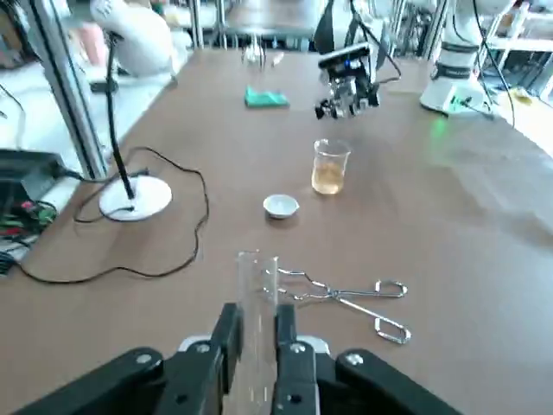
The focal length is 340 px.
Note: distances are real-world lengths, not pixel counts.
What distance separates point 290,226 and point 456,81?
839 mm

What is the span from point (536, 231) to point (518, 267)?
13.5 centimetres

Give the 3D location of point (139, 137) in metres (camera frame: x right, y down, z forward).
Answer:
(-0.376, -0.202, 0.908)

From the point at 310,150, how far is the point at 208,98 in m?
0.481

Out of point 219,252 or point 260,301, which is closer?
point 260,301

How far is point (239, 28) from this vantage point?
2174 millimetres

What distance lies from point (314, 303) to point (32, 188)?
23.64 inches

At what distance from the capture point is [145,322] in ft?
1.544

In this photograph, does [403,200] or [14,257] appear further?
[403,200]

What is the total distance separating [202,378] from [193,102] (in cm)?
114.6

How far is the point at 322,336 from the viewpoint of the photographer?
465 millimetres

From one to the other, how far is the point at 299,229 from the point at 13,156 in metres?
0.627

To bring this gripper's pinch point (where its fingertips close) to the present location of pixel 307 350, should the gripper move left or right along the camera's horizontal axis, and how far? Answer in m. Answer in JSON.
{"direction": "right", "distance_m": 0.018}

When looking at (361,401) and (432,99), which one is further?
(432,99)

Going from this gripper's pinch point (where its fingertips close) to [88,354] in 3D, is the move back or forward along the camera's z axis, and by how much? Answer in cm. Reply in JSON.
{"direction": "forward", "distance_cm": 27.5}

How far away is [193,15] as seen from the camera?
1723 mm

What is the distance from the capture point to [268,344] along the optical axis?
0.146 metres

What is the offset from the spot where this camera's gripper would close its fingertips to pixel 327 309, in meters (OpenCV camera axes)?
(0.082, 0.094, 0.346)

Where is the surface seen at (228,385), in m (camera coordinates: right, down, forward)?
(-0.018, 0.063, 0.122)

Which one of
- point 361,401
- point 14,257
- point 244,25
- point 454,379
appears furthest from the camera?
point 244,25

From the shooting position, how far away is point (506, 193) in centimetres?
76.7

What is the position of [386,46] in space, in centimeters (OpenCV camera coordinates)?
(27.3, -41.6, 83.5)

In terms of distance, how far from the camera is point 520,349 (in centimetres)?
46.1

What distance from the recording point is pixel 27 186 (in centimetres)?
65.5

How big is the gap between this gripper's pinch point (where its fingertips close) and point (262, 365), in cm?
1.9

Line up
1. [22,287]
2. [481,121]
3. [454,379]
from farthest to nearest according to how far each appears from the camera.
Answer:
[481,121] > [22,287] > [454,379]

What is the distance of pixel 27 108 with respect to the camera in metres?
1.056
